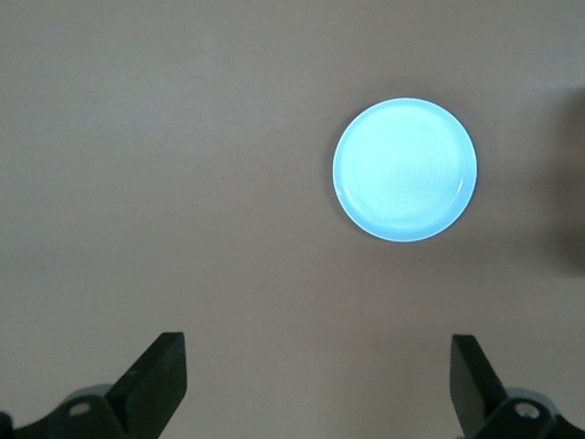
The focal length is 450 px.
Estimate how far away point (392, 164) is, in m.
0.59
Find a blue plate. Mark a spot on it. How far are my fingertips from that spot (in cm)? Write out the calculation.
Where the fingertips would meet: pixel (317, 359), depth ≈ 16.4 cm
Blue plate: pixel (405, 156), depth ≈ 59.2 cm
Ahead = object depth − fingertip depth = 59.2 − 16.4 = 42.8 cm
Right of the fingertips ≈ 8.9 cm
Down from the fingertips ≈ -10.6 cm
Total distance = √(ahead² + right² + down²) = √(42.8² + 8.9² + (-10.6)²) = 45.0 cm
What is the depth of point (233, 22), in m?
0.58
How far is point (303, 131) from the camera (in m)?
0.59
